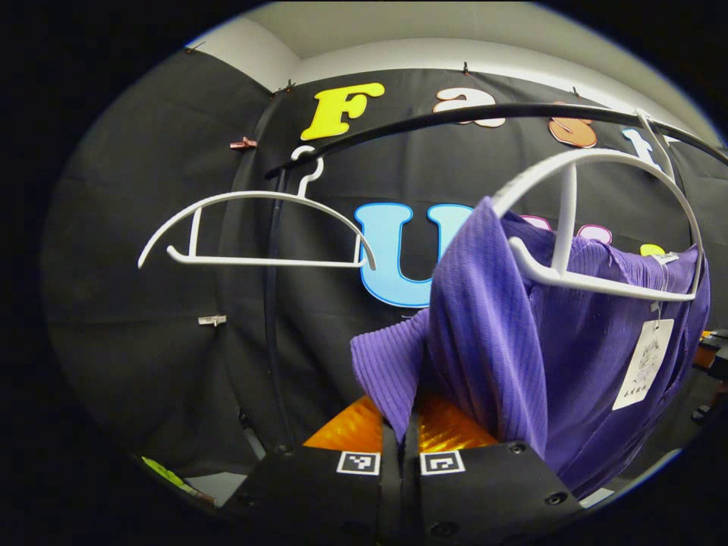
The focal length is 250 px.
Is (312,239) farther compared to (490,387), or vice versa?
(312,239)

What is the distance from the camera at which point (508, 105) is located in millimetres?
126

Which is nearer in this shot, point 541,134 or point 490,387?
point 490,387

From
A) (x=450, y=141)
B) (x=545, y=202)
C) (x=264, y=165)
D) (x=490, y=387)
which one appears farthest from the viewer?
(x=264, y=165)

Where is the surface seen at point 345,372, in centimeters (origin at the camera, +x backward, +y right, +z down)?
(-60.8, -5.8, 30.5)

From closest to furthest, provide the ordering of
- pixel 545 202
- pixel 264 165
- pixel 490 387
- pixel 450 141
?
pixel 490 387 → pixel 545 202 → pixel 450 141 → pixel 264 165

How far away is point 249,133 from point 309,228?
760 millimetres

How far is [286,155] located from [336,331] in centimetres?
74.5

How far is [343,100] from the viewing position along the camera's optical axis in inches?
29.35

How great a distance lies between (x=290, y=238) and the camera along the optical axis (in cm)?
67.3

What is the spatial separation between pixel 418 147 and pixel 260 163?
638mm

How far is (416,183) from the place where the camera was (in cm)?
61.4

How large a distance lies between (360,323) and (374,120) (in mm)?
748

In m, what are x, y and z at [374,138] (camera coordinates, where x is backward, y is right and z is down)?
(-0.226, 0.006, -0.165)

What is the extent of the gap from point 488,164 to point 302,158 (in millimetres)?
535

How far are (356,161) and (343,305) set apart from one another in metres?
0.492

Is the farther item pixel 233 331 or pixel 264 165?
pixel 264 165

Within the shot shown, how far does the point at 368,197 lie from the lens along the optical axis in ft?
2.124

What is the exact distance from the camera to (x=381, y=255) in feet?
1.924

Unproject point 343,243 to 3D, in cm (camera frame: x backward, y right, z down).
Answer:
(-62.7, -5.4, -8.6)

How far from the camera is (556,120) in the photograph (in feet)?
1.565

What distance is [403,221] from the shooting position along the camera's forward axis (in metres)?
0.575

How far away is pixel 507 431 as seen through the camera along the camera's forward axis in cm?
6.5
